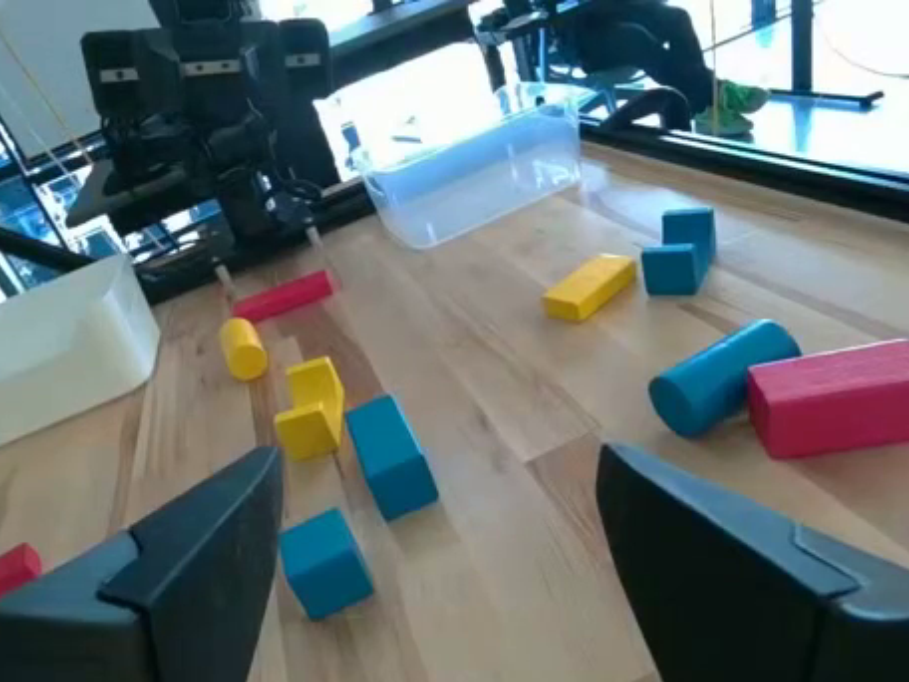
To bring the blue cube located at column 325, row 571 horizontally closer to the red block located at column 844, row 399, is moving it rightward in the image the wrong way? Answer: no
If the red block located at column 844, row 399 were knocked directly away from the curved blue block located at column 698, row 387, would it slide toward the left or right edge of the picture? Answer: right
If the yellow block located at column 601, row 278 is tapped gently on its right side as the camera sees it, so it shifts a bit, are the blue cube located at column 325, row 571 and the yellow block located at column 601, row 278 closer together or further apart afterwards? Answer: closer together
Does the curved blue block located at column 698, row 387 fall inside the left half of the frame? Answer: no
